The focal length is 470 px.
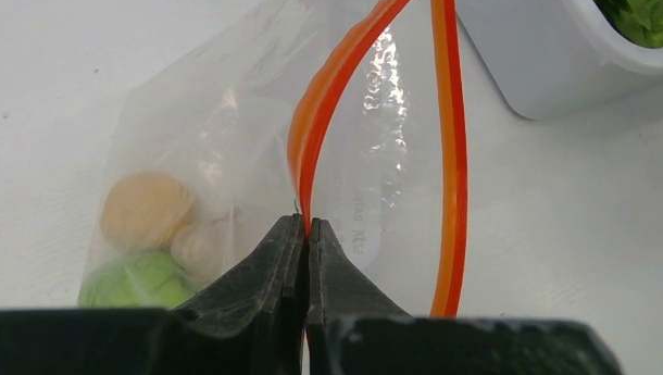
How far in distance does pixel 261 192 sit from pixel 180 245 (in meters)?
0.072

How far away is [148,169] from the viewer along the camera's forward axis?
36.3 centimetres

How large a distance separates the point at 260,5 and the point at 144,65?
0.389 feet

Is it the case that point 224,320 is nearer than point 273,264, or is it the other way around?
point 224,320

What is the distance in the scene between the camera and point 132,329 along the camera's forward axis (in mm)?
33

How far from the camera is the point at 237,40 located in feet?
1.361

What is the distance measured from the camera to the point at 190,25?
409 mm

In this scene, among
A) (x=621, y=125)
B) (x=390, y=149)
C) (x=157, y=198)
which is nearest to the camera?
(x=157, y=198)

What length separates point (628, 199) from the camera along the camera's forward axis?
1.426ft

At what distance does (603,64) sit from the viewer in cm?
31.4

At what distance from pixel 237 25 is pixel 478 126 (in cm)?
23.7

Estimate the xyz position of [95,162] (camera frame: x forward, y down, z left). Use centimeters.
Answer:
(35.8, -1.9, 18.2)

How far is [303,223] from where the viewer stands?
0.137 metres

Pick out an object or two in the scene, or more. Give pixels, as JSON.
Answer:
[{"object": "zipper", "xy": [334, 91]}]

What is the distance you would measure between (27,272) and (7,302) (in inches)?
0.90

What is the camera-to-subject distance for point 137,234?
1.103 feet

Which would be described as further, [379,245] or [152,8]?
[152,8]

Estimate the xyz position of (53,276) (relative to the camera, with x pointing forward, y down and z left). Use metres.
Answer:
(0.329, 0.063, 0.196)
